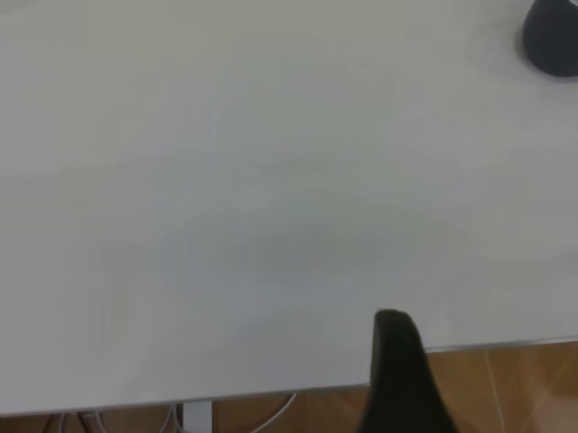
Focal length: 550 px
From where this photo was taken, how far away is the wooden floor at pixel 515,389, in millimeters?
It's about 1336mm away.
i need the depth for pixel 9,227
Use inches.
Maybe 19.9in.
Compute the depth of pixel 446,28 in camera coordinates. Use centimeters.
The depth is 61.0cm.
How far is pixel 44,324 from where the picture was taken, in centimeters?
Maybe 46.5cm.
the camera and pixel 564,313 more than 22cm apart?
Yes
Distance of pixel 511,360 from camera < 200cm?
Yes
